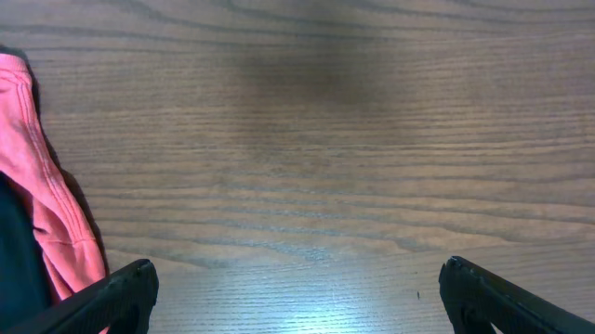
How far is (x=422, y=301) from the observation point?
254 mm

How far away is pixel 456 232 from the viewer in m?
0.259

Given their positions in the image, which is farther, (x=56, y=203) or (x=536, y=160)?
(x=536, y=160)

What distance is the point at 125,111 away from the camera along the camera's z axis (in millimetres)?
265

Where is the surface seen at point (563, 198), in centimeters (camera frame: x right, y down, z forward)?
(23.2, 2.7, 26.3)

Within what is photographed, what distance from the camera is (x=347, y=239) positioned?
258 mm

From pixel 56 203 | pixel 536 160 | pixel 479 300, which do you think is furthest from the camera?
pixel 536 160

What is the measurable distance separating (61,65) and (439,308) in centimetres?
39.4

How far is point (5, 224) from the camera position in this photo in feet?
0.781

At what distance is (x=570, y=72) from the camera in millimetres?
273

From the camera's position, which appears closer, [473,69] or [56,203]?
[56,203]

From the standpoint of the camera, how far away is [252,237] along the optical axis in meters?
0.257

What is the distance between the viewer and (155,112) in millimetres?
266

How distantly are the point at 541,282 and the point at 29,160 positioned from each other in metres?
0.441

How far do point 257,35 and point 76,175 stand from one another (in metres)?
0.201

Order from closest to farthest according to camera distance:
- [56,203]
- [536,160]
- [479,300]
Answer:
[479,300], [56,203], [536,160]

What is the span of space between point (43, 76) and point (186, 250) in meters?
0.203

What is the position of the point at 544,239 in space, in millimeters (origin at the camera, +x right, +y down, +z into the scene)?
(212, 63, 260)

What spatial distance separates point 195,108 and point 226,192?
0.080 m

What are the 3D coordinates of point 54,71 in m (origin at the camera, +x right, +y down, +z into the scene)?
(-0.220, -0.086, 0.268)

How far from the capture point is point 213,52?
271 mm

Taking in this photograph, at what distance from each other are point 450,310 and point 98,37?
0.333 meters
